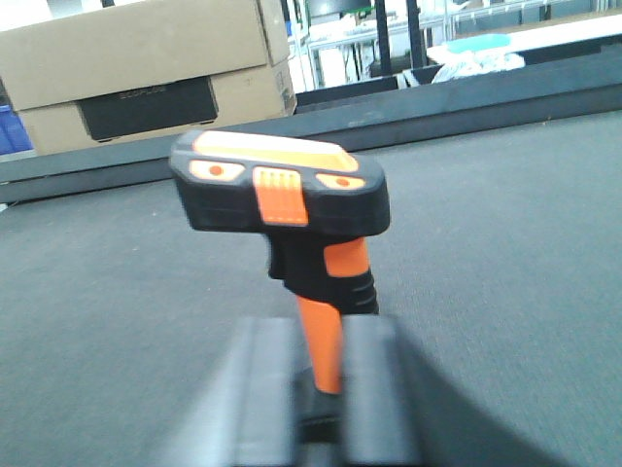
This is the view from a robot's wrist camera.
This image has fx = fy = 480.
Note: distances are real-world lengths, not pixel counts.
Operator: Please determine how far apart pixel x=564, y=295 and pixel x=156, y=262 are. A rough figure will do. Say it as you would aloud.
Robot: Forty-two centimetres
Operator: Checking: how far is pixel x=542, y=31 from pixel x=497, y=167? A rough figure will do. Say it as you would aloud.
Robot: One hundred ninety-three centimetres
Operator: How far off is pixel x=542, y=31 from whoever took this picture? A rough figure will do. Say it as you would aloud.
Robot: Two hundred twenty centimetres
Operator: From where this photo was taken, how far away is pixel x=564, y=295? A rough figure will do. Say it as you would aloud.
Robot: Thirty-seven centimetres
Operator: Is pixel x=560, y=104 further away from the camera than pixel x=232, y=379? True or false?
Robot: True
